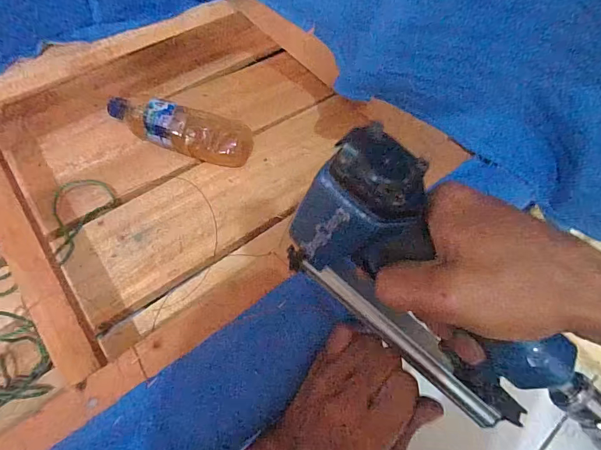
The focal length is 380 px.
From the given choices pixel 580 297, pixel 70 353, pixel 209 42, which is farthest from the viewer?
pixel 209 42

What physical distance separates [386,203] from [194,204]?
41.1 centimetres

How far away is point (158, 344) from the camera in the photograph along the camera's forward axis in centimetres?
30.5

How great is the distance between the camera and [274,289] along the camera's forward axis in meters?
0.326

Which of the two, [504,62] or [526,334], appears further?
[504,62]

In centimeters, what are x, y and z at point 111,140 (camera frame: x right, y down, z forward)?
(-29.7, -13.2, 60.3)

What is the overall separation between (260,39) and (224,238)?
1.439 ft

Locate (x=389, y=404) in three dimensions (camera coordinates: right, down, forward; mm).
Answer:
(59, 120, 255)

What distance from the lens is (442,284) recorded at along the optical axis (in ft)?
0.585

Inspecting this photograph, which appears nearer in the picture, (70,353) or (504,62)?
(70,353)

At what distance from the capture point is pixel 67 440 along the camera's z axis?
0.268m

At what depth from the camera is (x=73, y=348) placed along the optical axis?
1.075 feet

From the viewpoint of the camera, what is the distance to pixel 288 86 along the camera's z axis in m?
0.686

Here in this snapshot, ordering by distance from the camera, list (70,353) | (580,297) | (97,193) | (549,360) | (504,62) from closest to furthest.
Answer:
1. (580,297)
2. (549,360)
3. (70,353)
4. (504,62)
5. (97,193)

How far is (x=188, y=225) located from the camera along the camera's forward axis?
1.736 ft

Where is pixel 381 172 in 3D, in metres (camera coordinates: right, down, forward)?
(0.040, -0.026, 0.191)

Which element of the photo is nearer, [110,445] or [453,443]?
[110,445]

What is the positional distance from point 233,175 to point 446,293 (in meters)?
0.447

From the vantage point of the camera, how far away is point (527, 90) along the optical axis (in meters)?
0.367

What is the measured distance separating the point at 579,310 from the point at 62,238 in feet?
1.827

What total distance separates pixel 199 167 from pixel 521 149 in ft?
1.393

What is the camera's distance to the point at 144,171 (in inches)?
22.78

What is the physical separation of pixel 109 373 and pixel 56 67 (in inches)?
15.54
